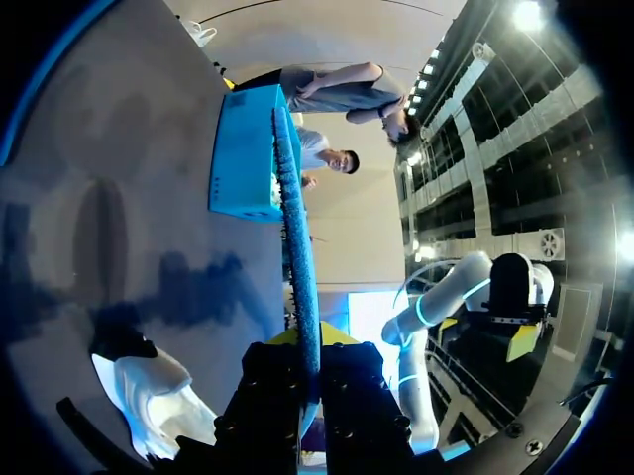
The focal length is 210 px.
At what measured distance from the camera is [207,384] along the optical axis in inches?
12.70

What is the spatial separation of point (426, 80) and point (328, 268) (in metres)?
5.537

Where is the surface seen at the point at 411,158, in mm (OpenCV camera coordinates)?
(3163, -2739, 5983)

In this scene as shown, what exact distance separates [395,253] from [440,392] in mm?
5272

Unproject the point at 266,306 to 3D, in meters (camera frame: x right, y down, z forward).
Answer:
(-0.193, 0.256, 0.795)

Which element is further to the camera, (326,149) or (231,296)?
(326,149)

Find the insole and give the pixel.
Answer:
[296,247]

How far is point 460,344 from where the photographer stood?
150.86 inches

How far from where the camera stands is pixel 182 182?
0.301m

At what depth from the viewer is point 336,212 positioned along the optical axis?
2528mm

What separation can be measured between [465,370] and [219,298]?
18.862ft

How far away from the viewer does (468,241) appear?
12.788ft

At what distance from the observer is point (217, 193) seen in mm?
390

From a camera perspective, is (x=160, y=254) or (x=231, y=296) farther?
(x=231, y=296)

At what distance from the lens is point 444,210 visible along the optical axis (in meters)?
4.927

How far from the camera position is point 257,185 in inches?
14.97

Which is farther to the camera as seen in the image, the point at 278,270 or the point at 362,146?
the point at 362,146

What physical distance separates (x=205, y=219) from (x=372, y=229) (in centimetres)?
227.2
